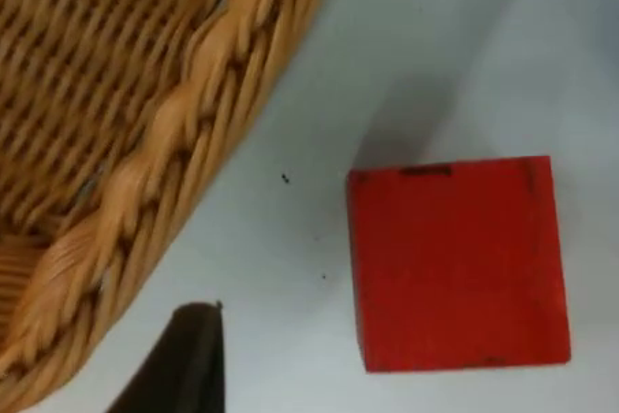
1. I'm about to grab the red cube at pixel <458, 263>. How wide is it in centimetres?
4.9 centimeters.
2. What distance is the red cube at pixel <458, 263> from the camera at in centimetres?
19.8 centimeters.
3. How far away does the basket at pixel <220, 71> sit from the point where this was shot in centimetres?
19.2 centimeters.
